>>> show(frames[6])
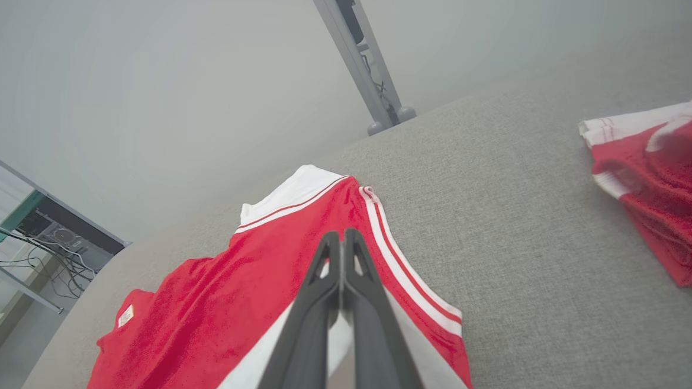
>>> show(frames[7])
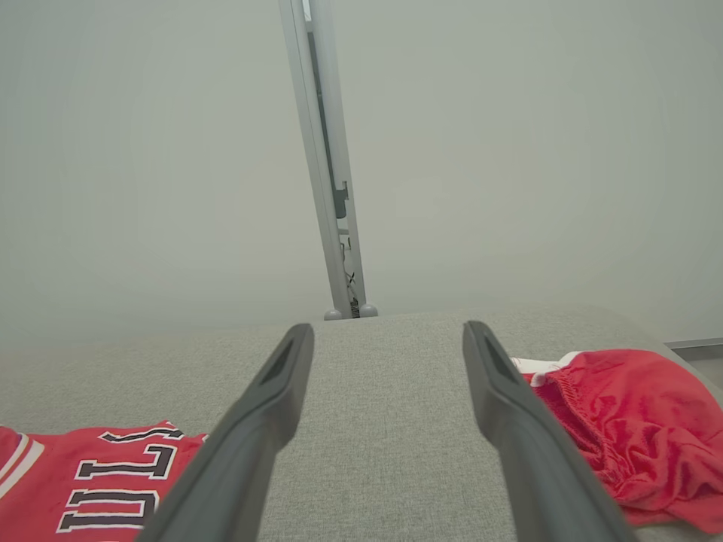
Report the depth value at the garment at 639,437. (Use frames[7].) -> 21.3 centimeters
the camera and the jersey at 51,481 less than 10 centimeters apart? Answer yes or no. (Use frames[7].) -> No
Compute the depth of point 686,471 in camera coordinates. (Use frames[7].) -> 19.2 centimeters
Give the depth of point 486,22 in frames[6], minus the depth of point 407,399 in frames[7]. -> 23.4 centimeters
